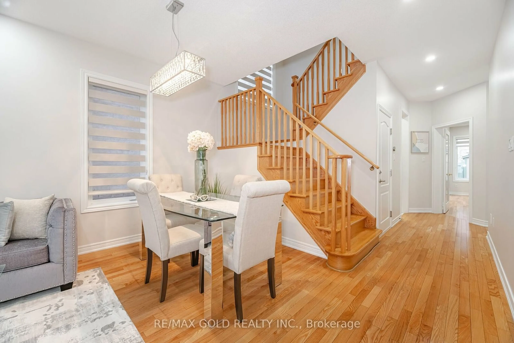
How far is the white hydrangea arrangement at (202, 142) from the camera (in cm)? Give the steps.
Opposite edges: (187, 141), (214, 141)
Real size ~ 29.4 cm
Size in pixels = 214 - 187 = 27 px
Focal length ~ 230 px
Depth = focal length * real size / size in pixels = 230 * 29.4 / 27 = 250.4 cm
